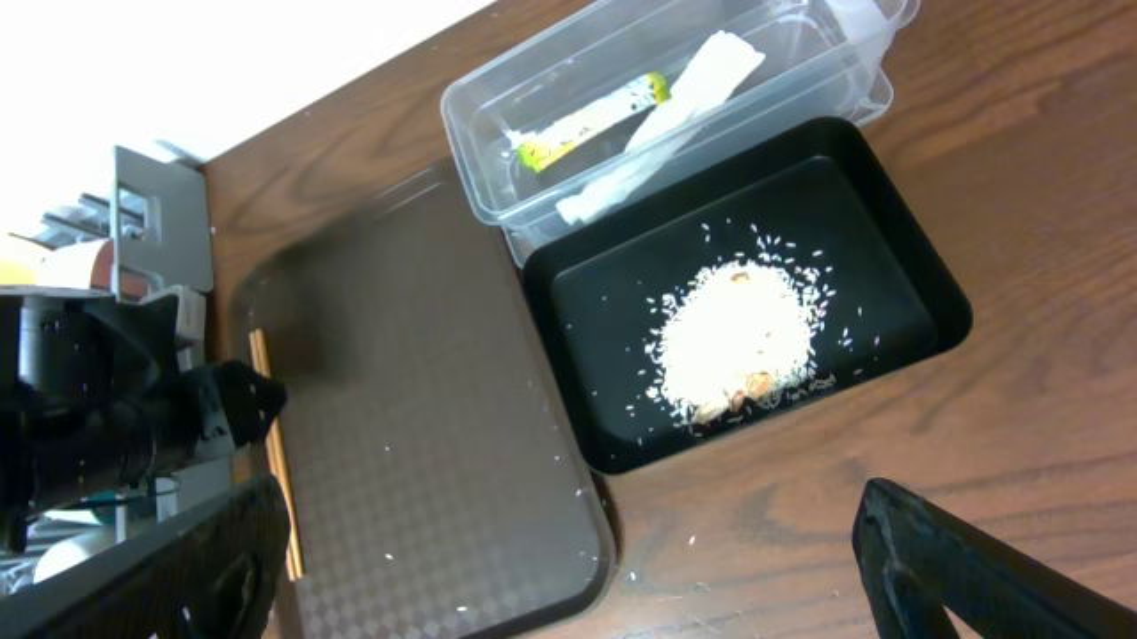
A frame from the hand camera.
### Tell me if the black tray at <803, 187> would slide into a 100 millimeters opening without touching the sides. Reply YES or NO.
NO

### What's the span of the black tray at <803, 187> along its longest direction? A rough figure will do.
280 millimeters

